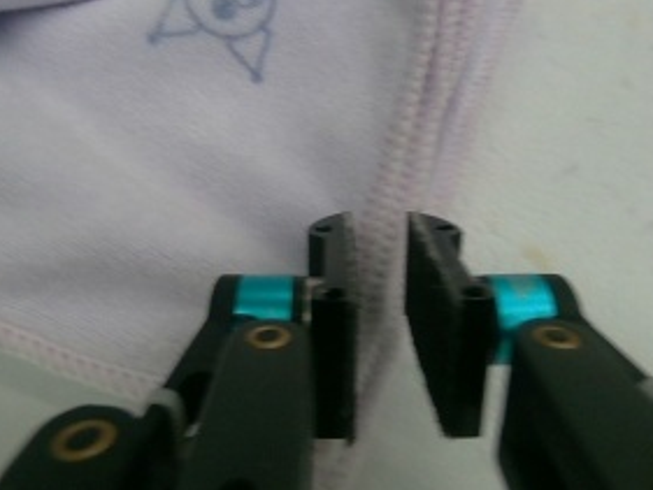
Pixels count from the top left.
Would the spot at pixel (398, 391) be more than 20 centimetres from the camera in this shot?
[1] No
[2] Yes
[1]
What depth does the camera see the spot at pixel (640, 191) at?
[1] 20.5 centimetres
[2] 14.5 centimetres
[2]
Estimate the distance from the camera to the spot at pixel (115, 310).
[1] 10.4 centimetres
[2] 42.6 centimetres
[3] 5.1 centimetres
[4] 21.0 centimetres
[1]
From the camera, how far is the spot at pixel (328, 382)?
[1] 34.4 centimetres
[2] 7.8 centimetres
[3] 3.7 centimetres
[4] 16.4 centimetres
[2]
